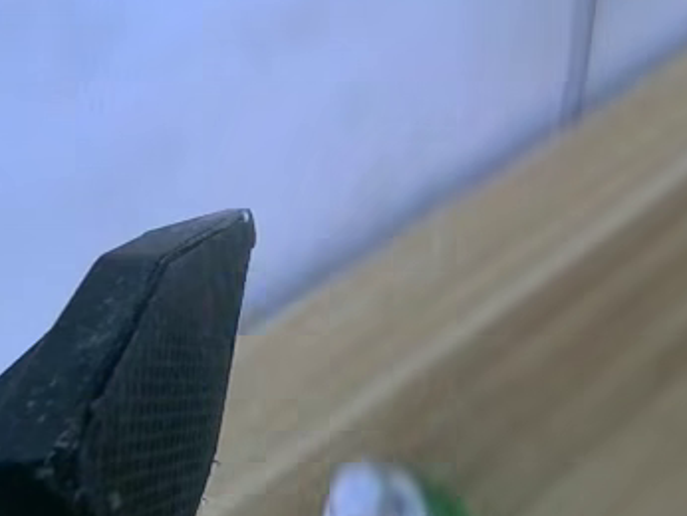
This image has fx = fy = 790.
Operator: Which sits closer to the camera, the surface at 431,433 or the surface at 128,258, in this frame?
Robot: The surface at 128,258.
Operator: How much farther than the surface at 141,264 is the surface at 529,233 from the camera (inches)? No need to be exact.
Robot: 8 inches.
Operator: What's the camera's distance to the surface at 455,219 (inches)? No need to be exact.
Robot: 12 inches.
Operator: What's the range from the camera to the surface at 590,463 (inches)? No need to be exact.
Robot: 9 inches.
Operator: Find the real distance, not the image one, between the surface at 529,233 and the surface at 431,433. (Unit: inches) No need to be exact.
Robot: 3 inches.
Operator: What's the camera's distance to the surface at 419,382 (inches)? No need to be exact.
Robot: 10 inches.
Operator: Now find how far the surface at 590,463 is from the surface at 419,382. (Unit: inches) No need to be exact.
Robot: 2 inches.
